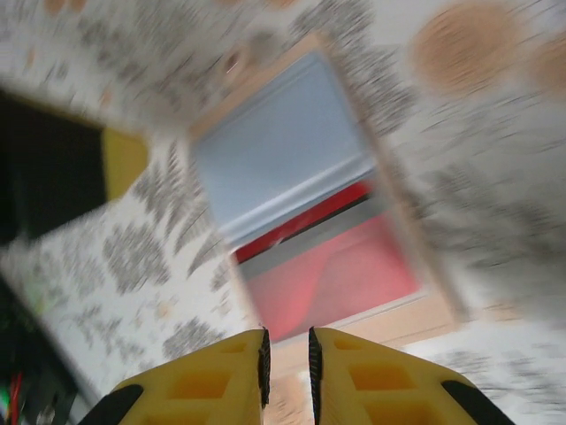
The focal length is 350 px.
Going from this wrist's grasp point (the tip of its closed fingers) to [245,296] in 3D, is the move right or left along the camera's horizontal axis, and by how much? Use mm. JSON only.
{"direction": "left", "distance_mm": 25}

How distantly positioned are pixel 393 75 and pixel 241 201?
10.5cm

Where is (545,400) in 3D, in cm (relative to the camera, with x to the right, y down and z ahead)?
(9.9, 7.2, 13.1)

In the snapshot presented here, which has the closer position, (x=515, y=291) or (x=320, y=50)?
(x=515, y=291)

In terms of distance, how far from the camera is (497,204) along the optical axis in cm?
14.0

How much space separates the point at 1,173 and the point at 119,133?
45 mm

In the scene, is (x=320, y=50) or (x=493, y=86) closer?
(x=493, y=86)

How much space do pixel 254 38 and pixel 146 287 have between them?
0.181m

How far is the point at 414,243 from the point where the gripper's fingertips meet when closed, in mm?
87

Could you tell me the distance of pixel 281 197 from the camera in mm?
191

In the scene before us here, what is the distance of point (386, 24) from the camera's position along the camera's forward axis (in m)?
0.164

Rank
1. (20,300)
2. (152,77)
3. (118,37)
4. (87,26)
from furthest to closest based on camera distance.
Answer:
1. (20,300)
2. (87,26)
3. (118,37)
4. (152,77)

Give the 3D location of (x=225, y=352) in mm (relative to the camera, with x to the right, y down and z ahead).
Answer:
(-13, 31, 76)

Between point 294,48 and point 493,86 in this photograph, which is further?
point 294,48

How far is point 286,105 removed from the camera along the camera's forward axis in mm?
191

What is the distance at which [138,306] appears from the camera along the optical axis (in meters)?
0.249

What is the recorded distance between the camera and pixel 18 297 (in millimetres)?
341

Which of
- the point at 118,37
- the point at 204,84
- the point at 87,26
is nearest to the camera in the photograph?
the point at 204,84

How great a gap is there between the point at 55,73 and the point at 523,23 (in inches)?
14.09

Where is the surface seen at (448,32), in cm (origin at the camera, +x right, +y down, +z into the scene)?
(7.2, -7.9, 15.0)

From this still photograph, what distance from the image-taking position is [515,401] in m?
0.135

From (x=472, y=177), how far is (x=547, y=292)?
0.052 m

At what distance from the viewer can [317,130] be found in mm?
181

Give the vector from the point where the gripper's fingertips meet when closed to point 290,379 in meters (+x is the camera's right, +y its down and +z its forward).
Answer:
(0.001, 0.055, 0.093)

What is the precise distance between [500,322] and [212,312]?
0.154 m

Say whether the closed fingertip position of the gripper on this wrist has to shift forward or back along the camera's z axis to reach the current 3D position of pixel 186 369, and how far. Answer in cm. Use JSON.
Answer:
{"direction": "back", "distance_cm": 2.4}

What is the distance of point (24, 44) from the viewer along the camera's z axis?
34.5cm
